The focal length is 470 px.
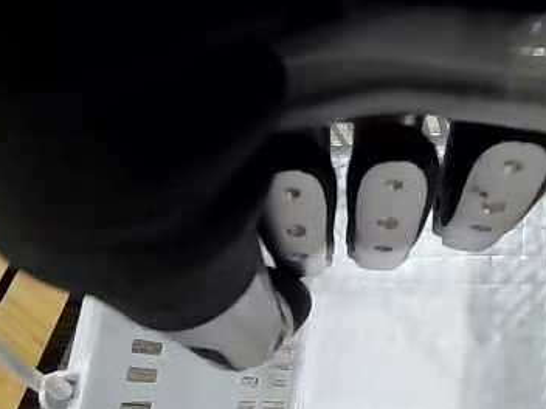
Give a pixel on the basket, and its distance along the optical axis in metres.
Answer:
(431, 406), 0.304 metres

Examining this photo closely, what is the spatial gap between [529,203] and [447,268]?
0.259m

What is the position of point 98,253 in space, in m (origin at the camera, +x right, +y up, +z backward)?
(-0.023, -0.007, -0.064)

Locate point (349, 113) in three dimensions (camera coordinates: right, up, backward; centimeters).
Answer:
(1.1, 1.3, -7.0)

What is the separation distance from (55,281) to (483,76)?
66 mm

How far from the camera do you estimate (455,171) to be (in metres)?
0.092

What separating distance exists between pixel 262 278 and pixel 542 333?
28.2cm

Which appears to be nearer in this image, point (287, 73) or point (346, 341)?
point (287, 73)

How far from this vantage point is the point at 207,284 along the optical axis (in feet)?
0.243

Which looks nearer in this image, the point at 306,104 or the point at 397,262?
the point at 306,104

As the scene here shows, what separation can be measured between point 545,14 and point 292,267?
7.1 centimetres

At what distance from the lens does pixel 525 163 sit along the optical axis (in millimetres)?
81

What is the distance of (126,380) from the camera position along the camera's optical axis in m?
0.221

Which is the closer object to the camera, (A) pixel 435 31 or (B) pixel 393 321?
(A) pixel 435 31

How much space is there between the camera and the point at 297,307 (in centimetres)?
11.6

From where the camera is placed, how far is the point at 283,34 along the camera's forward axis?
0.058 metres

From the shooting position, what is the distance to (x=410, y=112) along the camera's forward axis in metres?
0.069

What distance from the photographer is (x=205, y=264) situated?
0.070m
